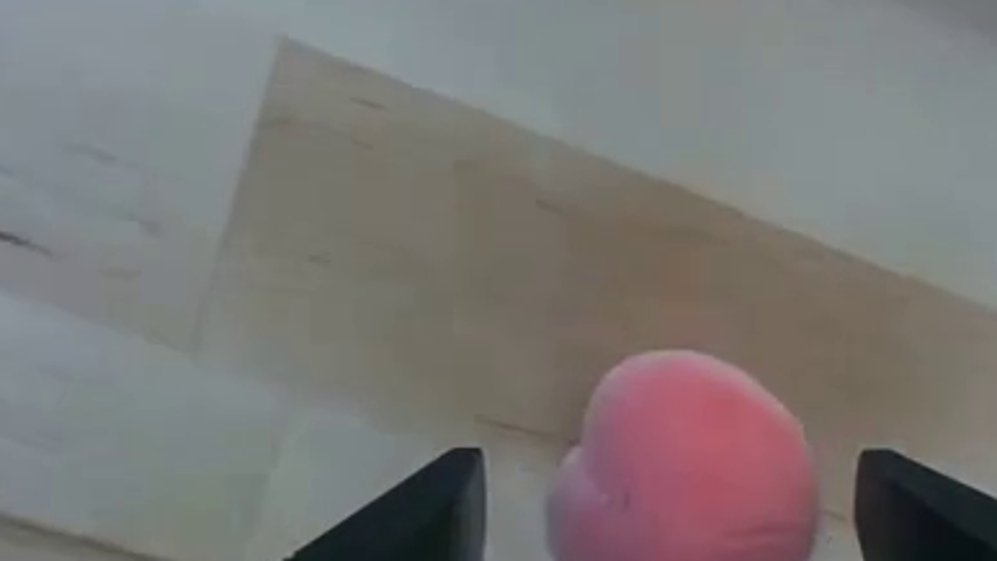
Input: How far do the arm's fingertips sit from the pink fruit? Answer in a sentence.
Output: The Euclidean distance from the gripper fingertips to the pink fruit is 8 mm.
